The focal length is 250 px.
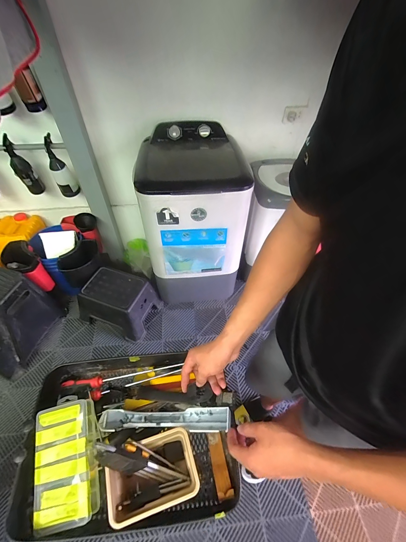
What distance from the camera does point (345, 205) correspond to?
0.820 feet

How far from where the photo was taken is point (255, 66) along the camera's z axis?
3.339 feet

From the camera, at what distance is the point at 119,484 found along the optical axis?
484mm

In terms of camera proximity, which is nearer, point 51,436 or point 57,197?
point 51,436

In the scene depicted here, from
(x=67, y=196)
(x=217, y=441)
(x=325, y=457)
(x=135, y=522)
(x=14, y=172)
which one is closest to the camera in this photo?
(x=325, y=457)

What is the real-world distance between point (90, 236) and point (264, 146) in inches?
42.54

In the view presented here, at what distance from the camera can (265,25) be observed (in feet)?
2.961

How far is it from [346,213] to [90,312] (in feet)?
4.575

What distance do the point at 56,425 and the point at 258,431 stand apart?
0.401m

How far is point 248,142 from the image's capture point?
1.296m

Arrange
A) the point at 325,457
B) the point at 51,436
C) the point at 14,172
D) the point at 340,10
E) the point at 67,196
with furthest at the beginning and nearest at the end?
1. the point at 67,196
2. the point at 14,172
3. the point at 340,10
4. the point at 51,436
5. the point at 325,457

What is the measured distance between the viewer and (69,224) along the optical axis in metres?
1.461

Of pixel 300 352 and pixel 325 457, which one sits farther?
pixel 300 352

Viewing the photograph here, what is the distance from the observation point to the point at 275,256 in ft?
1.405

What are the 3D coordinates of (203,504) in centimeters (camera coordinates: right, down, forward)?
(0.0, 47.1, 50.5)

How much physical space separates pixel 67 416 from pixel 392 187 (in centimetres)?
64.0

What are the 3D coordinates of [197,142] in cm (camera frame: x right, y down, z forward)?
(-2.4, -60.0, 116.9)

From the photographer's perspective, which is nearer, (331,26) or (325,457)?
(325,457)

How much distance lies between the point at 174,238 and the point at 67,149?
68.3 cm

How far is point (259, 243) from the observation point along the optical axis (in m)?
1.369

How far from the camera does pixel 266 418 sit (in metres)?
1.110

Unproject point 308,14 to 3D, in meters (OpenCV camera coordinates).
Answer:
(0.399, -0.966, 0.941)

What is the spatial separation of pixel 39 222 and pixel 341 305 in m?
1.687
